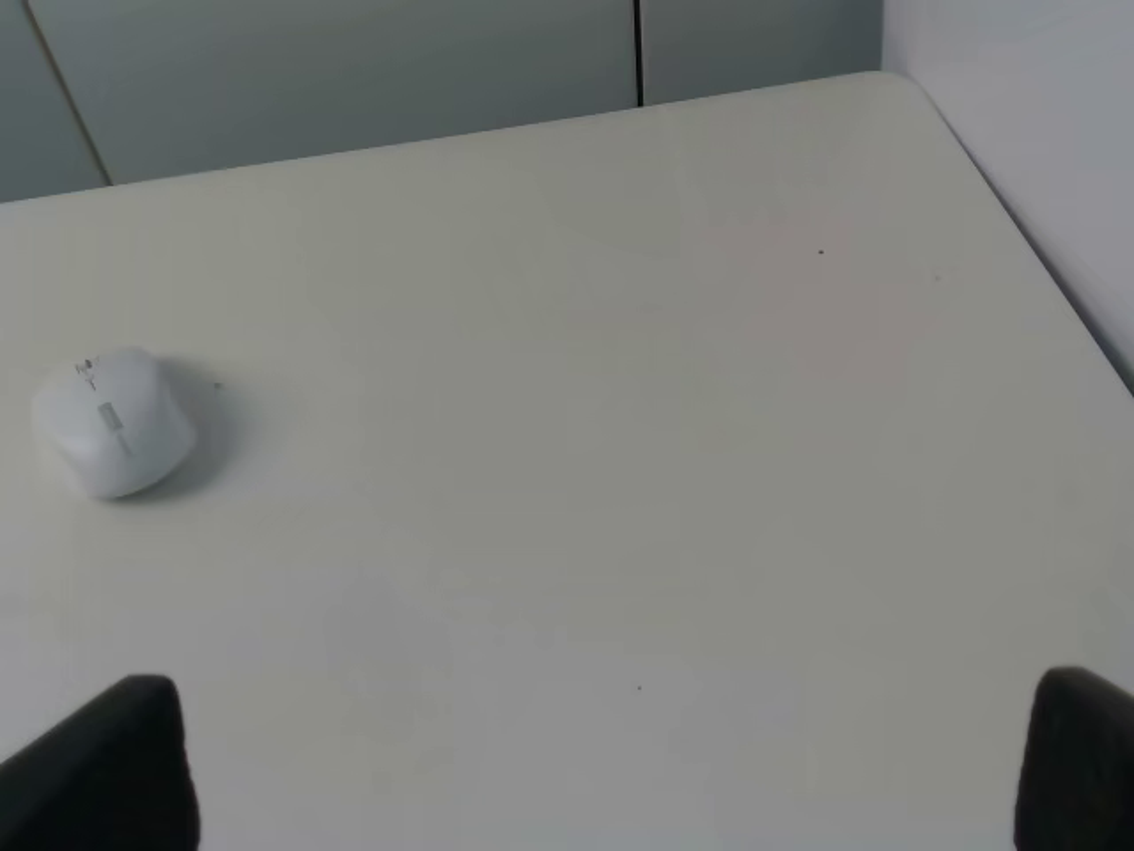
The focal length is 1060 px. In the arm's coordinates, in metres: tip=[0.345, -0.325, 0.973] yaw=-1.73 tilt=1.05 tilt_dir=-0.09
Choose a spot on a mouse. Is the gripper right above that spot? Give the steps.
Mouse: pixel (116, 424)
Where the gripper would land: below the picture
Error right in the picture ~ -0.230 m
Error up in the picture ~ 0.245 m
Picture right, in the arm's axes = (cos(yaw), sin(yaw)) = (cos(-1.73), sin(-1.73)) = (-0.159, -0.987)
Picture up, in the arm's axes = (-sin(yaw), cos(yaw)) = (0.987, -0.159)
Move = error right * picture right + error up * picture up = -0.230 * (-0.159, -0.987) + 0.245 * (0.987, -0.159) = (0.278, 0.188) m
Target = tip + move = (0.345, -0.325) + (0.278, 0.188) = (0.623, -0.137) m
Length of the move = sqrt(0.278**2 + 0.188**2) = 0.336 m
Lined up (within 0.02 m)? 0.336 >= 0.02, so no
